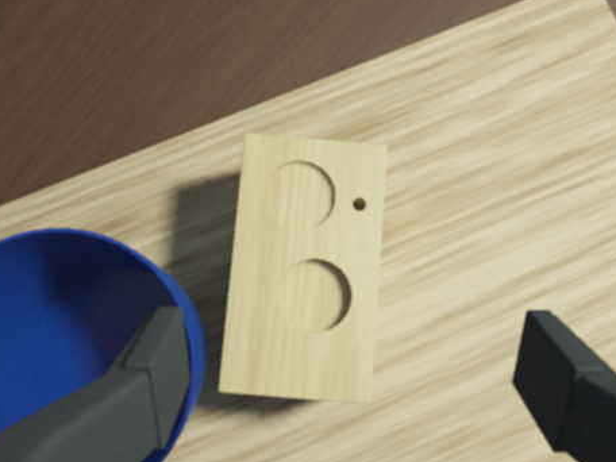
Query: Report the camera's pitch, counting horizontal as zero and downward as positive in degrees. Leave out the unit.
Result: 81
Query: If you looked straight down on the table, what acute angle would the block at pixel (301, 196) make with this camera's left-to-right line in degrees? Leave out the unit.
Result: 85
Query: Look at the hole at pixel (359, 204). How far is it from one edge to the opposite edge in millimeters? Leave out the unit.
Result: 8
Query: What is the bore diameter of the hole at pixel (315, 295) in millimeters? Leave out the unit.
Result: 40
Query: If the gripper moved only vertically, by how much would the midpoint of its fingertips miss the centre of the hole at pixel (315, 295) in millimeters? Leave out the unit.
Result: 17
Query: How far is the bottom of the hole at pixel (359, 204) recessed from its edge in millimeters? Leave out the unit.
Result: 13
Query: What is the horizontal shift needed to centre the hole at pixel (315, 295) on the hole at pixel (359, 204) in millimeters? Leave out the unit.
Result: 56
